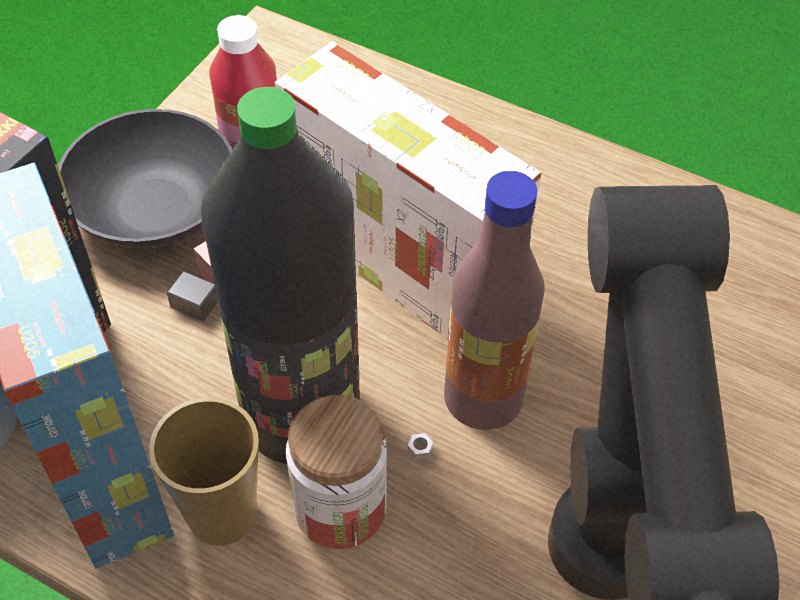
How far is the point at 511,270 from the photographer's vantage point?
70.2 centimetres

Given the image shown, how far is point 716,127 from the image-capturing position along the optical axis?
2.17 m

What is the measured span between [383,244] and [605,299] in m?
0.19

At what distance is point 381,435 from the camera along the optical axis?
2.327 ft

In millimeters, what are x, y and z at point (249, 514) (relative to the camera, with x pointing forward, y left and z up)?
(761, 101, -144)

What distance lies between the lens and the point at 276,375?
71.9cm

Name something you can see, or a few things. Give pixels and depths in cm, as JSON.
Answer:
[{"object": "cup", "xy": [208, 460], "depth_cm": 77.7}, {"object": "bowl", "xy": [143, 176], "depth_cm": 97.3}]

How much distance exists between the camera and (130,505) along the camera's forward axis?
72.4 cm

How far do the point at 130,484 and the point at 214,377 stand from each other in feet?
0.54

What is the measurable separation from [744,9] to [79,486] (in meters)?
2.06

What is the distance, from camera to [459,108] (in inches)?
40.64

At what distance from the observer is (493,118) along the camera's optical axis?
1.02 m

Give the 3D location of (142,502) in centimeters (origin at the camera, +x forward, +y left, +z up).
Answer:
(72.8, 16.5, -13.0)

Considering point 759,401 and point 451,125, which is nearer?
point 451,125

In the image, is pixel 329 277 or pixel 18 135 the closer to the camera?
pixel 329 277

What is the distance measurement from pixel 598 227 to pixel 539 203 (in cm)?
34.5

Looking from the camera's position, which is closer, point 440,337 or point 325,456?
point 325,456

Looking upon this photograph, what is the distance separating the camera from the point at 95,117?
2.17 metres
